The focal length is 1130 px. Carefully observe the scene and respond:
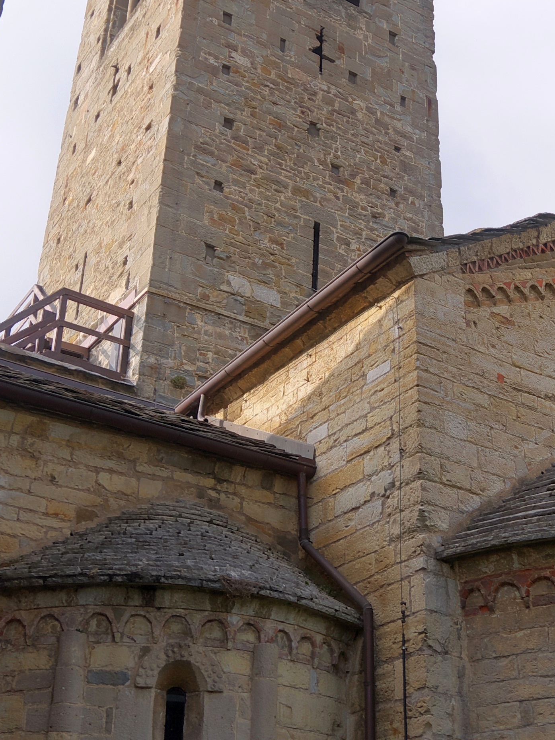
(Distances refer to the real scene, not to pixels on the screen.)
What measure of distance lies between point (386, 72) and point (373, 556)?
46.0ft

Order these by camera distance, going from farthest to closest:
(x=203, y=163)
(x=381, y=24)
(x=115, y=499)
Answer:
(x=381, y=24) > (x=203, y=163) > (x=115, y=499)

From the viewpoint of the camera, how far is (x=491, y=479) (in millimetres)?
10262

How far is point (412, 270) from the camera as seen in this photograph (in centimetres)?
1064

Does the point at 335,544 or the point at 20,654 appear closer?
the point at 20,654

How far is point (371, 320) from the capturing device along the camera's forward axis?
11055mm

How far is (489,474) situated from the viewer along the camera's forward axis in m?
10.3

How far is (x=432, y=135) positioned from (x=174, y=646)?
15.4 m

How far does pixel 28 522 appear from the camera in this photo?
31.0 ft

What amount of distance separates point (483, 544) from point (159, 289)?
887 cm

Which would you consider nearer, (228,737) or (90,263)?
(228,737)

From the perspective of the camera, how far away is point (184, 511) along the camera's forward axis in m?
10.1

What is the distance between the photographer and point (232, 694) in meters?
8.55

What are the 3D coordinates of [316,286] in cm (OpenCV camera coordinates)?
(65, -139, 1863)

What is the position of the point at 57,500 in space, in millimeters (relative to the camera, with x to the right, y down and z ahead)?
(-1858, 1100, 9683)

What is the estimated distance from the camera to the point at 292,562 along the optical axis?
35.2 feet

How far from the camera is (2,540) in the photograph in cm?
928

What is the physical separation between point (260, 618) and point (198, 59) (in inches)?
496

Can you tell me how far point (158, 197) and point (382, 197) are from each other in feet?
15.6

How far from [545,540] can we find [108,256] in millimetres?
11770

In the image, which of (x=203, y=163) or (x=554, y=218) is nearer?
(x=554, y=218)

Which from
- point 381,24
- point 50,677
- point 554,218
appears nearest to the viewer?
point 50,677

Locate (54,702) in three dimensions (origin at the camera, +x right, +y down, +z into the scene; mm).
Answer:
(-1580, 2359, 8203)
